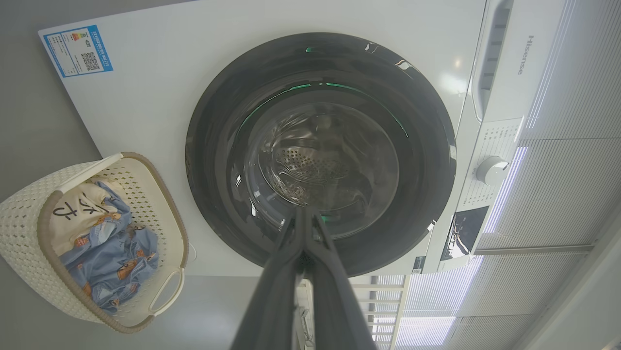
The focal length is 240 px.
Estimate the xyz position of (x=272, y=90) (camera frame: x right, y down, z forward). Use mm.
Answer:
(-62, -152, 371)

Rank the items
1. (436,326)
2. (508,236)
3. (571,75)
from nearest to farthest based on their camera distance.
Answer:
(571,75) → (508,236) → (436,326)

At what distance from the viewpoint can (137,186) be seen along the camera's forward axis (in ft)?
1.580

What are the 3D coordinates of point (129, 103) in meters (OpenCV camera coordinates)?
(-0.320, -0.148, 0.406)

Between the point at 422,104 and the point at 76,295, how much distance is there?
562mm

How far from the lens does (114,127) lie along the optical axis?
43.2cm

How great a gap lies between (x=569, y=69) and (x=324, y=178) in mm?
1683

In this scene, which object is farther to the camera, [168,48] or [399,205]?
[399,205]

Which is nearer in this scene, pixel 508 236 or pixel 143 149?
pixel 143 149

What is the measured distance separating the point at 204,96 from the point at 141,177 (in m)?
0.234

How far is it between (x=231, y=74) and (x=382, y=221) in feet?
1.259

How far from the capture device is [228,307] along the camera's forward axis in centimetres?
105.4

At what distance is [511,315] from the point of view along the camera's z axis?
2.230 metres

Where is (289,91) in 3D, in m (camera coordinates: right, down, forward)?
(-0.036, -0.153, 0.377)

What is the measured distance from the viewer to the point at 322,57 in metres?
0.337

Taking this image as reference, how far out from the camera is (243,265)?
2.036 ft

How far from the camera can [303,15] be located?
0.327 meters

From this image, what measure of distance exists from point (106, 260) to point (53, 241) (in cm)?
8.6

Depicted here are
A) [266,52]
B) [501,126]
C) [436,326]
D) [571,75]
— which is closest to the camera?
[266,52]

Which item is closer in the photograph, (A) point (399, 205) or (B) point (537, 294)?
(A) point (399, 205)

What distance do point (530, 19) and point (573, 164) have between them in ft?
5.981

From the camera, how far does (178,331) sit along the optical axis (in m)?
0.716

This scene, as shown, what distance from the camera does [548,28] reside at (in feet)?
1.085
